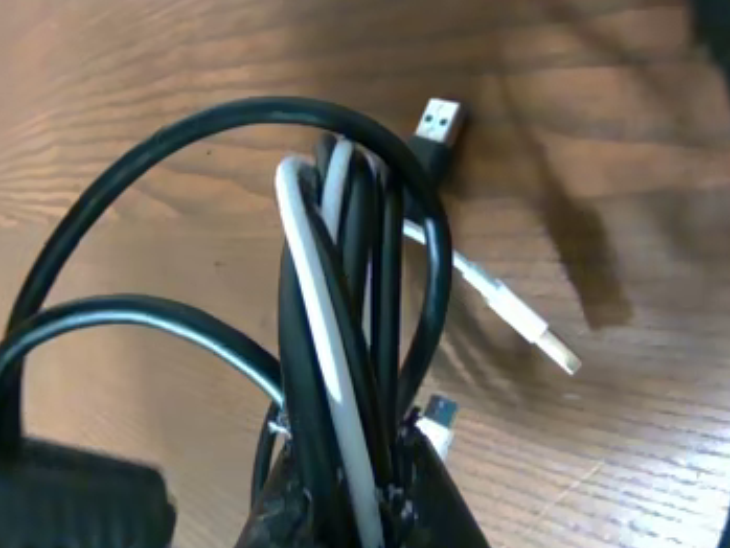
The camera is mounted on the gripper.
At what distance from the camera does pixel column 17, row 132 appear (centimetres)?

53 cm

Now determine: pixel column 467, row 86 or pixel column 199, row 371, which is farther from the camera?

pixel column 199, row 371

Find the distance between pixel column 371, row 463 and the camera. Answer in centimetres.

9 cm

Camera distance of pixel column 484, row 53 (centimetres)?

18 cm

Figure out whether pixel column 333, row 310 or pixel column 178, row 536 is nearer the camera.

pixel column 333, row 310

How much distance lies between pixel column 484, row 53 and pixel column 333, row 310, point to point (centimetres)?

12 cm

